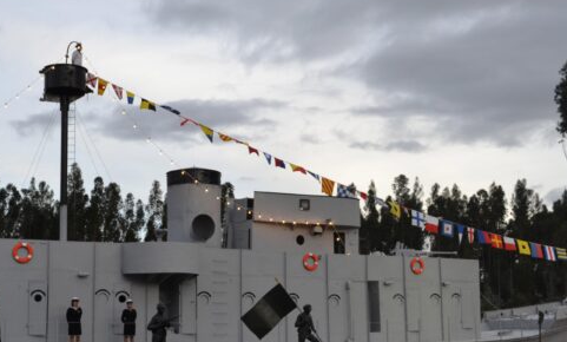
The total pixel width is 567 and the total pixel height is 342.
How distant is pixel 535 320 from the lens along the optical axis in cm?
3431

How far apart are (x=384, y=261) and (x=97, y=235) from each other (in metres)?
46.0

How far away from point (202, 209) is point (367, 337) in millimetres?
6727

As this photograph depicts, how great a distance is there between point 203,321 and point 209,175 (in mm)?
4581

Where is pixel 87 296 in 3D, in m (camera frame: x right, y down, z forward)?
(-5.45, 3.50, 23.58)

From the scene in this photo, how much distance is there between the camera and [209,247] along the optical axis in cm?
2579

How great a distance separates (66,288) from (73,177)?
5082cm

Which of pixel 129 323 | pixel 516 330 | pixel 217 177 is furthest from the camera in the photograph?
pixel 516 330

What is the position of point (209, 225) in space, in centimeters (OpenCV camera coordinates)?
(-231, 170, 2642)

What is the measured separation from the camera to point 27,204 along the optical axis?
71368 mm

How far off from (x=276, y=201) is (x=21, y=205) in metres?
48.4

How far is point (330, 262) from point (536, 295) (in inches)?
2167

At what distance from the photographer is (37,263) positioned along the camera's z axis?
23.0 meters

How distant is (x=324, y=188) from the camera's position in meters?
29.2

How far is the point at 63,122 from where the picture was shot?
25.5 meters

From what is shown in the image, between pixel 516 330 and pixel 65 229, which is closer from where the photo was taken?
pixel 65 229

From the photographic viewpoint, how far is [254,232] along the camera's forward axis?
2760cm

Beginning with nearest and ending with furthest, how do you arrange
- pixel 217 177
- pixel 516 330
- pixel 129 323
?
1. pixel 129 323
2. pixel 217 177
3. pixel 516 330

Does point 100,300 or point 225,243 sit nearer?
point 100,300

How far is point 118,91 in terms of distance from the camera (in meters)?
27.2

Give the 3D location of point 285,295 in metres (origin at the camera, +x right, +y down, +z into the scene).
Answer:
(0.06, 3.24, 22.18)

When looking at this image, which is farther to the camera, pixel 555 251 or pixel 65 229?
pixel 555 251

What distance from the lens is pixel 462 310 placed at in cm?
3007
